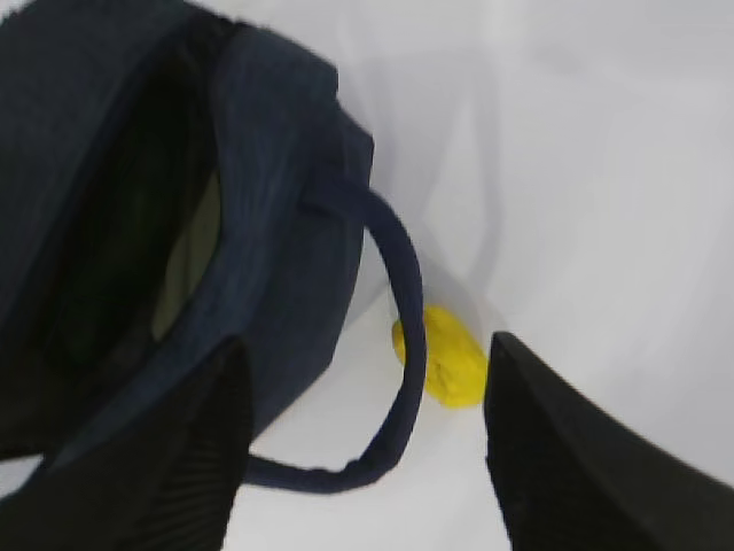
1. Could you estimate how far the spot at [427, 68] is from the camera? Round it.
16 inches
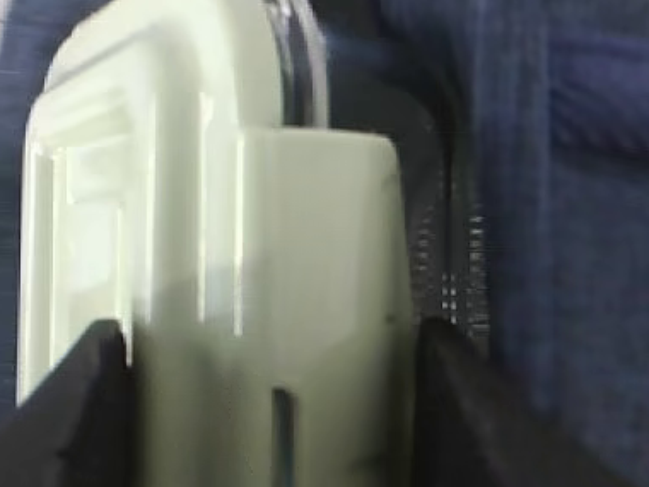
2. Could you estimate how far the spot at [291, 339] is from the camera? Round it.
4 inches
